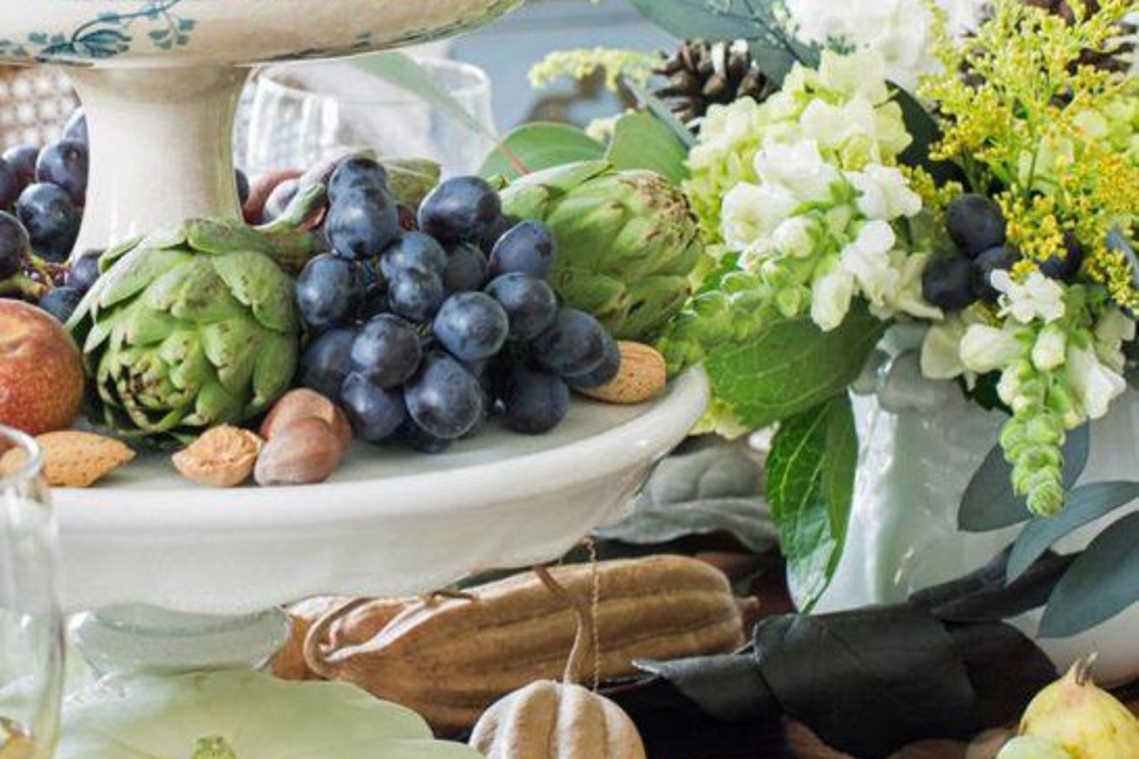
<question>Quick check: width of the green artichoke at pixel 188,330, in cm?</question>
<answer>6.0 centimeters</answer>
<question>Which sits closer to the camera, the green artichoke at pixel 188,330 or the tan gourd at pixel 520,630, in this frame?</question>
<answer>the green artichoke</answer>
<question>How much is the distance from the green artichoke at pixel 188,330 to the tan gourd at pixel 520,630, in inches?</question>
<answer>11.2 inches</answer>
